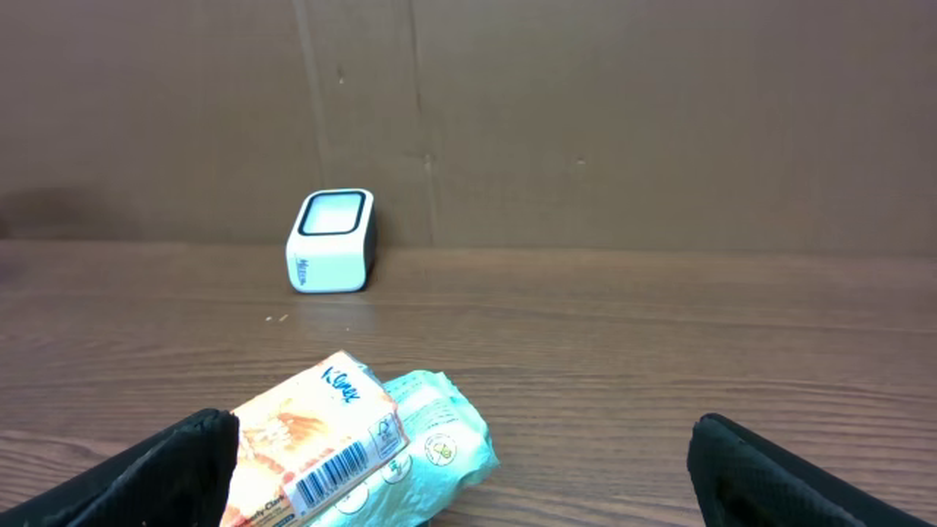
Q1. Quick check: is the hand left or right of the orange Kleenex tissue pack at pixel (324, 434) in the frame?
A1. right

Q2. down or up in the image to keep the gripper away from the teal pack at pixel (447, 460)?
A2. up

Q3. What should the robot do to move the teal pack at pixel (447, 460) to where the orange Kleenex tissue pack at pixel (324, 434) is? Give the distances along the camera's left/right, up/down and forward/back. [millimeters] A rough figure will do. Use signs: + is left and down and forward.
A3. [+46, -14, -11]

